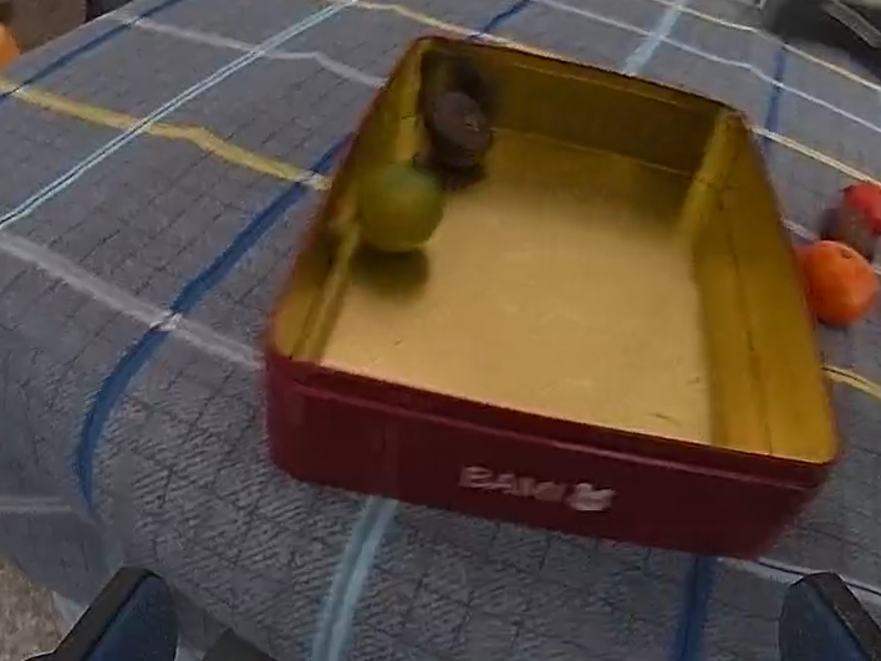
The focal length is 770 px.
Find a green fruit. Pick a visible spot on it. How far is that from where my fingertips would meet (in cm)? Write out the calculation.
Where the fingertips would meet: pixel (473, 556), depth ≈ 13.1 cm
Green fruit: pixel (398, 202), depth ≈ 30.0 cm
Forward = object depth − fingertip depth = 30.0 − 13.1 = 16.9 cm
Right of the fingertips ≈ -3.0 cm
Down from the fingertips ≈ -9.6 cm
Straight-line distance = √(forward² + right² + down²) = √(16.9² + (-3.0)² + (-9.6)²) = 19.7 cm
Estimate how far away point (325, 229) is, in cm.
26.2
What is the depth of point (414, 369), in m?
0.274
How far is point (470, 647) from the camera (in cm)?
21.1
